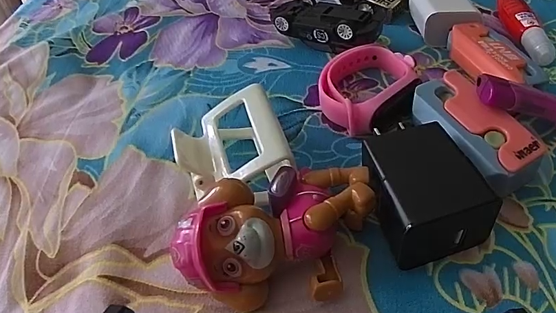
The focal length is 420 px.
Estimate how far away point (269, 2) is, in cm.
31.3
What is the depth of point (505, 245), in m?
0.17
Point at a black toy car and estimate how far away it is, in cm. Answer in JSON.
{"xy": [334, 27], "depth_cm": 24.0}
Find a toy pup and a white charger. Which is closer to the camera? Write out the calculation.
Toy pup: at (227, 247), depth ≈ 14.4 cm
White charger: at (437, 8), depth ≈ 24.9 cm
Comparison: 14.4 < 24.9
Closer: toy pup
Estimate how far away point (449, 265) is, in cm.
16.4
